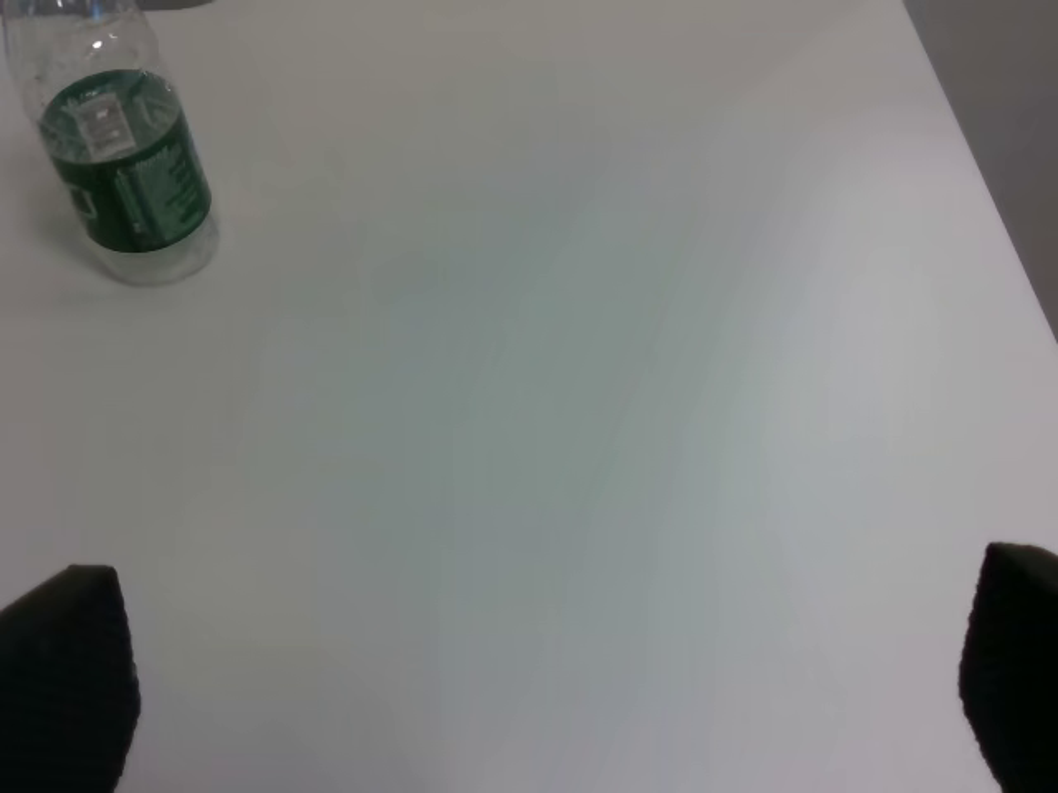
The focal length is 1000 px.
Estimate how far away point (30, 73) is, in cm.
35.9
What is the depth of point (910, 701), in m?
0.35
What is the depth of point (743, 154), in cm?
53.9
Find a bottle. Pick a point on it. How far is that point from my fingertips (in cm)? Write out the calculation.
Where the fingertips would meet: pixel (553, 648), depth ≈ 12.0 cm
Bottle: pixel (124, 166), depth ≈ 38.2 cm
Forward = object depth - fingertip depth = 38.2 - 12.0 = 26.2 cm
Right of the fingertips ≈ -15.6 cm
Down from the fingertips ≈ -11.7 cm
Straight-line distance = √(forward² + right² + down²) = √(26.2² + (-15.6)² + (-11.7)²) = 32.7 cm
